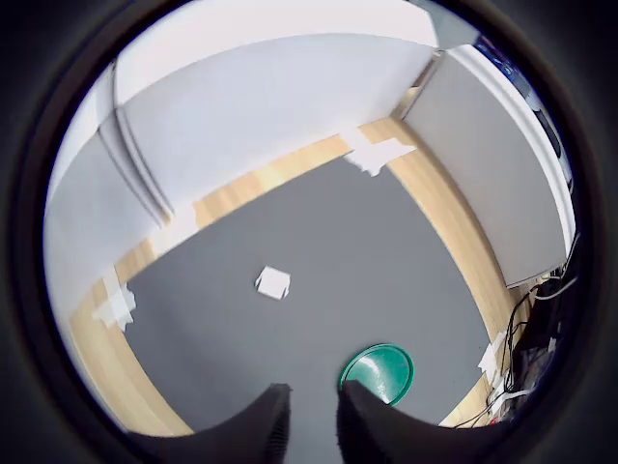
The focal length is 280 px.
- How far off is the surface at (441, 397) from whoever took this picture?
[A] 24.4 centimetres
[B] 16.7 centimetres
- [A] 24.4 centimetres
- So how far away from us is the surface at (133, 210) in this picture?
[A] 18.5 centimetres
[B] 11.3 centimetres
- [A] 18.5 centimetres
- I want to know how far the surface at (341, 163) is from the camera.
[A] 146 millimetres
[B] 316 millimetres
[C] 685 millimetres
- [B] 316 millimetres
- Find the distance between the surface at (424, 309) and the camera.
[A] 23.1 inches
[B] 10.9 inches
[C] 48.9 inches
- [B] 10.9 inches
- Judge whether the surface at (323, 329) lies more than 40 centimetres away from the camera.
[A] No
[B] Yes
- [A] No
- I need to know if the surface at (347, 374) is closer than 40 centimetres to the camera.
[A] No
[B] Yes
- [B] Yes
